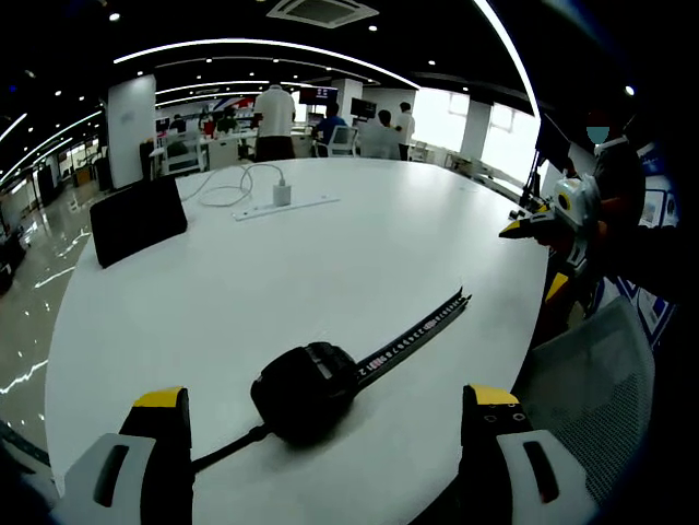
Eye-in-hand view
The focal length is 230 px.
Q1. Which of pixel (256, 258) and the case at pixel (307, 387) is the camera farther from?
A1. Pixel (256, 258) is farther.

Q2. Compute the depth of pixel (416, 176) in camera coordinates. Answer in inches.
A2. 43.5 in from the camera.

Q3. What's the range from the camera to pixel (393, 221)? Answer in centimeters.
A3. Roughly 56.1 cm from the viewpoint.

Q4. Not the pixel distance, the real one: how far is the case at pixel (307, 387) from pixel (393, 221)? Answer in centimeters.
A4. I get 49.9 cm.

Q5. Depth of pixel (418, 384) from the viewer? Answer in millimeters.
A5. I'd say 229 mm.

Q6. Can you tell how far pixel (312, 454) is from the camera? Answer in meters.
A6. The camera is 0.162 m from pixel (312, 454).

